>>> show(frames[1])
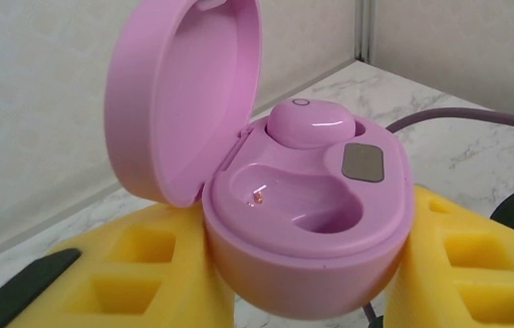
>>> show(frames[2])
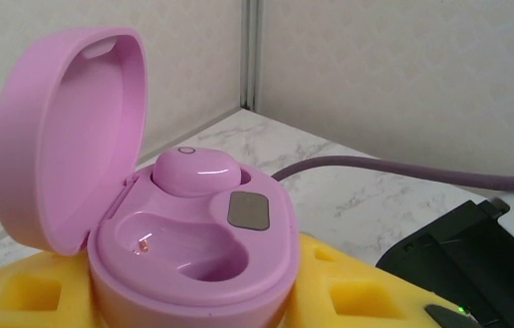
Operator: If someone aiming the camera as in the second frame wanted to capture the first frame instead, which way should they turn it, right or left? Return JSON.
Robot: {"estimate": "left"}
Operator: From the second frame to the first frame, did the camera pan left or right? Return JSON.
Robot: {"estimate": "left"}
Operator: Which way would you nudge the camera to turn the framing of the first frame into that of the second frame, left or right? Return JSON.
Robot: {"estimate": "right"}
